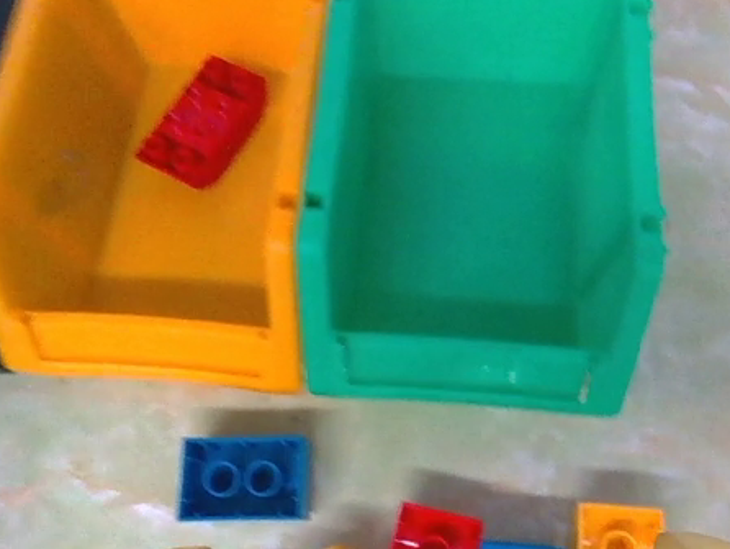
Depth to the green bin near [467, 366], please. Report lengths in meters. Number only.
0.233
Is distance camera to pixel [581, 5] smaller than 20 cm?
Nope.
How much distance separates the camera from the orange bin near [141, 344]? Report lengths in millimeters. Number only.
251
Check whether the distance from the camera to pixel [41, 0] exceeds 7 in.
Yep.
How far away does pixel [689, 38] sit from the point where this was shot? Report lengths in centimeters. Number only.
32.2
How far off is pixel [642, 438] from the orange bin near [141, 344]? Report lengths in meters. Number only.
0.206
